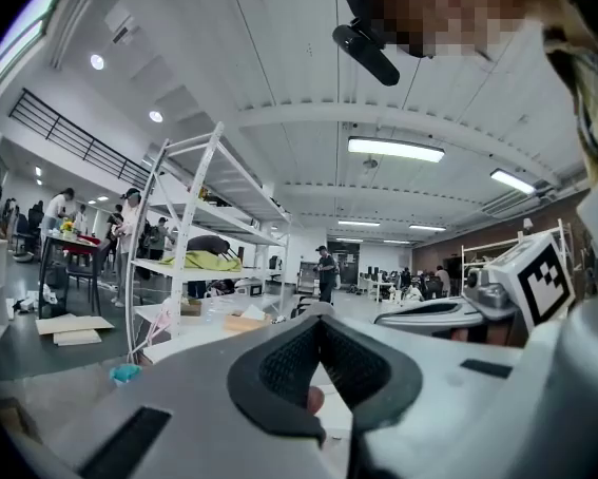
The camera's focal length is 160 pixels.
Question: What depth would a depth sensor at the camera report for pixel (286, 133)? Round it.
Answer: 2.02 metres

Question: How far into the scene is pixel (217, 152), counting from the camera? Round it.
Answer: 1.01 metres

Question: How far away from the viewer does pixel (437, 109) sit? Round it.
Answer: 1.07 metres

